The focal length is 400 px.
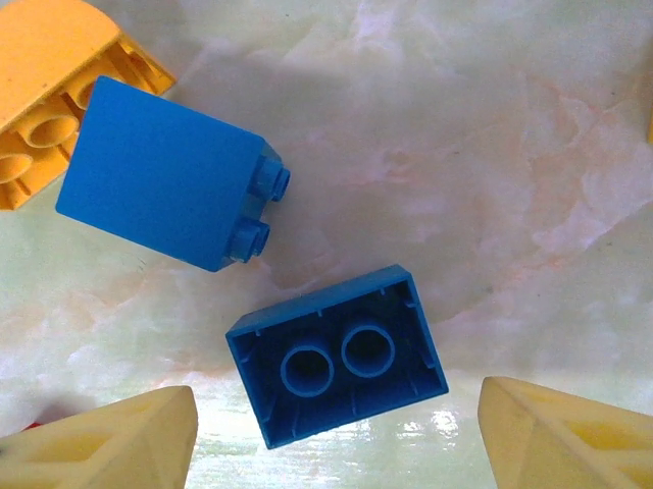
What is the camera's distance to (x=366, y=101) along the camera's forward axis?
0.115 meters

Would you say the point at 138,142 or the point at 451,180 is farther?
the point at 451,180

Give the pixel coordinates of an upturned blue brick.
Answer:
(337, 367)

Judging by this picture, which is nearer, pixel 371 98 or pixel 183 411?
pixel 183 411

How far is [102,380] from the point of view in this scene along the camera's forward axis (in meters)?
0.122

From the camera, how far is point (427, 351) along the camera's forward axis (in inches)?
3.89

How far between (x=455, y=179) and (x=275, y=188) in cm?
5.4

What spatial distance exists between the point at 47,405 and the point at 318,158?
0.114m

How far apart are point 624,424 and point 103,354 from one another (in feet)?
0.433

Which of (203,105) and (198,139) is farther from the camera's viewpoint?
(203,105)

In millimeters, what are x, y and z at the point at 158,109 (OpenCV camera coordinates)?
(-37, -29, 85)

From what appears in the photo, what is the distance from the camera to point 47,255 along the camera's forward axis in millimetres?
119

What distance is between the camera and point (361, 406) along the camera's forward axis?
0.328 feet

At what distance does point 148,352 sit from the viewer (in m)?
0.121

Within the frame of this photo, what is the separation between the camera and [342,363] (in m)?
0.108

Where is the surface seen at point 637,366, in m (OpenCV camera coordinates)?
(0.094, 0.037, 0.120)

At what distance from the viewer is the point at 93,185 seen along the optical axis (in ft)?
0.282

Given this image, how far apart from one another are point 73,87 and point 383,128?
7.9cm
